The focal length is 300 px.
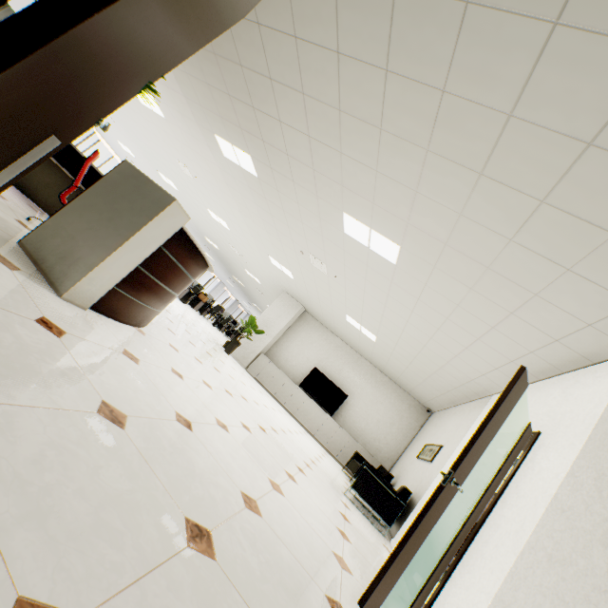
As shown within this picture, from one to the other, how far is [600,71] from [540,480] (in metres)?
3.00

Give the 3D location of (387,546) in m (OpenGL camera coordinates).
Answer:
(1.17, -3.43, -4.30)

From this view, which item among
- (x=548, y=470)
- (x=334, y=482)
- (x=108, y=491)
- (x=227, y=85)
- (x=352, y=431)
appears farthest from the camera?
(x=352, y=431)

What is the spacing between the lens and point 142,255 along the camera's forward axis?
269cm

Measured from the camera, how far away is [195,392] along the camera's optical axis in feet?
10.3

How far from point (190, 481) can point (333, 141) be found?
3.46m

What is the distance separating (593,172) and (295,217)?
4319 mm

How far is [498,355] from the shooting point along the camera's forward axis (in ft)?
14.3

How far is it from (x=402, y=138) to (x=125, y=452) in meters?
3.11

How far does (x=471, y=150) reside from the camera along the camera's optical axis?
2.40 meters

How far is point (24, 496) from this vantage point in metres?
0.87

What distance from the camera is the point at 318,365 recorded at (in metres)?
10.5

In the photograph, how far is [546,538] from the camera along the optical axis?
215cm

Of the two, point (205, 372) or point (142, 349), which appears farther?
point (205, 372)

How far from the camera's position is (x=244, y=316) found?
113 feet

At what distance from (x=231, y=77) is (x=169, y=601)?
486 cm

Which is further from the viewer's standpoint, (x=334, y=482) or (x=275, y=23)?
(x=334, y=482)

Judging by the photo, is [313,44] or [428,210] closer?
[313,44]

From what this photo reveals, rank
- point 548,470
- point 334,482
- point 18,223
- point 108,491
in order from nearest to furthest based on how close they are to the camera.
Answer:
point 108,491 < point 548,470 < point 18,223 < point 334,482

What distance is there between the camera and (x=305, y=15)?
2543 millimetres

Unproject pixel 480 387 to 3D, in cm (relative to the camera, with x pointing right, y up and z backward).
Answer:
(323, -152, -557)

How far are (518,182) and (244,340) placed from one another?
953 cm

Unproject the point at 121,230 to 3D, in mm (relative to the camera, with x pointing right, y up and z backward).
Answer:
(-1544, 622, -2566)
